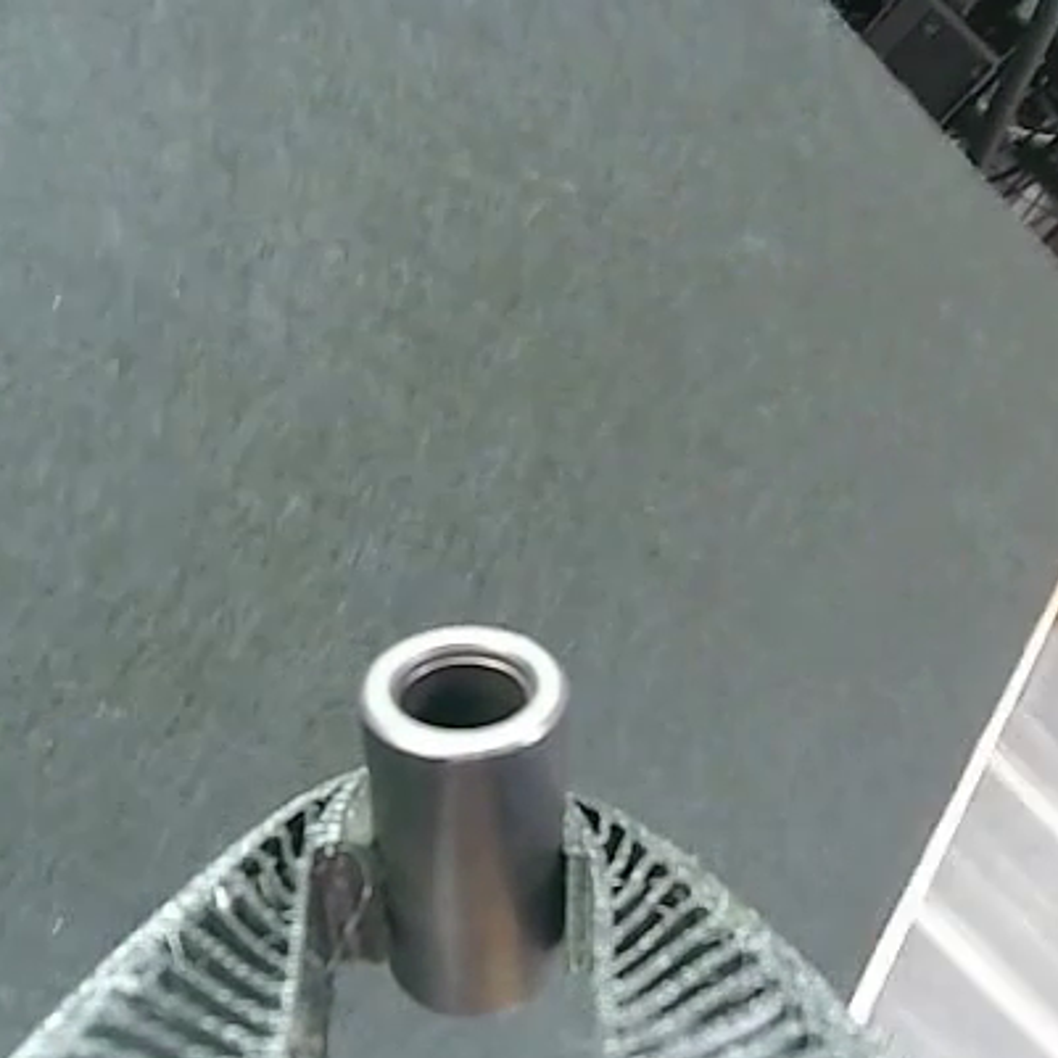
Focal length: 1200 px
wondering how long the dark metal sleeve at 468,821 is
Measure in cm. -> ~4.0 centimeters
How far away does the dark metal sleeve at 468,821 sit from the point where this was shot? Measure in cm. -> ~10.9 centimeters
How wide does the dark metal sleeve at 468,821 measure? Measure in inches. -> ~0.7 inches
